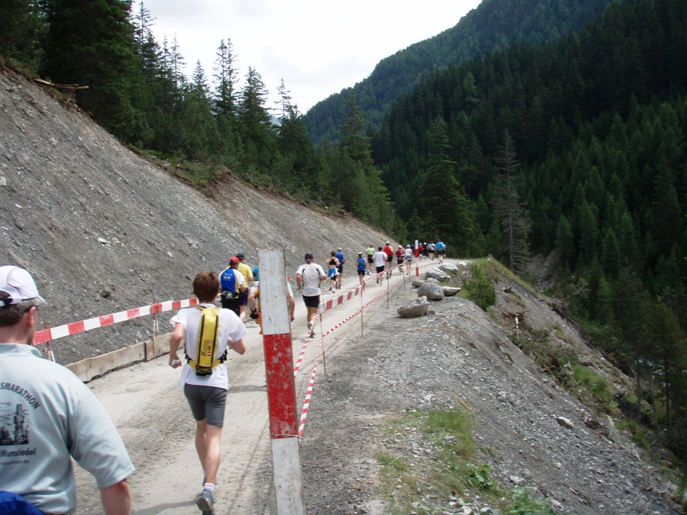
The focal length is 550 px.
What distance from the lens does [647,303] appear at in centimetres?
5647

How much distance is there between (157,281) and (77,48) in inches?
487

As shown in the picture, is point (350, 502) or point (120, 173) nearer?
point (350, 502)

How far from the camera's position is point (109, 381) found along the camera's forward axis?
10.2m

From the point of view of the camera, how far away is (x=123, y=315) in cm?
1208

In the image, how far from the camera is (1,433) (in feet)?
6.97

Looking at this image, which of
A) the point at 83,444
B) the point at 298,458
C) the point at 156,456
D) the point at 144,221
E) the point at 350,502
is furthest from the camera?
the point at 144,221

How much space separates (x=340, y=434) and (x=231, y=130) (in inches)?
1953

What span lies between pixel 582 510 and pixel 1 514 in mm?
8742

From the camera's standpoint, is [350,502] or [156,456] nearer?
[350,502]

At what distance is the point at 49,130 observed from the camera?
19.4 meters

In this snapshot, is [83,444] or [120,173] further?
[120,173]

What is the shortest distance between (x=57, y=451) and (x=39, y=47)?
26.9m

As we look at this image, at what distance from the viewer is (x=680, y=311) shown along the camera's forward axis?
7175 cm

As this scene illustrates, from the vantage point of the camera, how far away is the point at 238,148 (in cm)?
4800

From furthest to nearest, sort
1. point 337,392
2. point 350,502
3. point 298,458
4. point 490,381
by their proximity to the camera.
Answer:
point 490,381
point 337,392
point 350,502
point 298,458

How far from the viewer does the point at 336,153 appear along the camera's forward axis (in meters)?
62.0

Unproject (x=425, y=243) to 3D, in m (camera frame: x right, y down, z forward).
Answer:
(9.38, -1.63, 63.44)

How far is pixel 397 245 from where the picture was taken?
51.2 m

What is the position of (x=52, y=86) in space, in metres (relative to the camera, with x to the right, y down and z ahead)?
(-11.34, -6.65, 21.50)

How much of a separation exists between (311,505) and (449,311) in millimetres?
13707

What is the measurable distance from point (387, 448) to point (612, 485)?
7.52 meters

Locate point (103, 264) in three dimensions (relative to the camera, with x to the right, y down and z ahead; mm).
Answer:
(-6914, 193, 15875)
